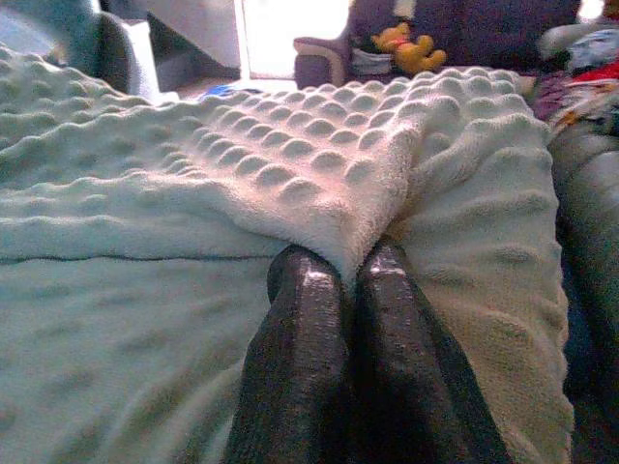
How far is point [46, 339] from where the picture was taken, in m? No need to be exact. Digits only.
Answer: 0.10
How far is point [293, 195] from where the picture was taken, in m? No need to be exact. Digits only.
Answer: 0.10
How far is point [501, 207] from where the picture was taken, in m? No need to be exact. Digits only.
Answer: 0.12
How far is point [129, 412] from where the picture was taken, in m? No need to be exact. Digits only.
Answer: 0.08
